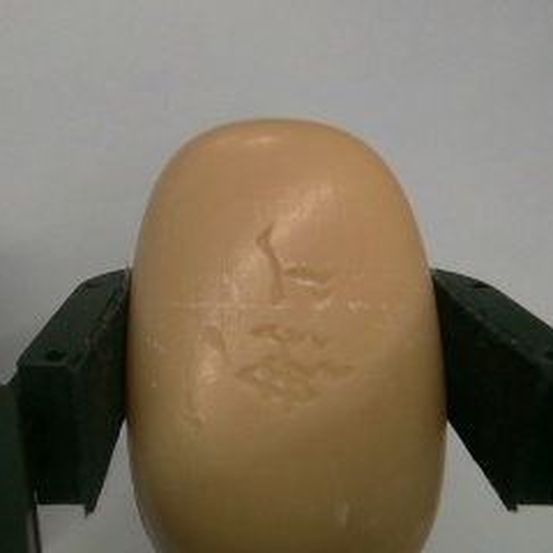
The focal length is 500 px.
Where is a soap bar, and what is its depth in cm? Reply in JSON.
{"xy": [289, 406], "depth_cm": 7.5}
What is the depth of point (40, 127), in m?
0.24
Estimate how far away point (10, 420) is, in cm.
6.3
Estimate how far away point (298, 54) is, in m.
0.28
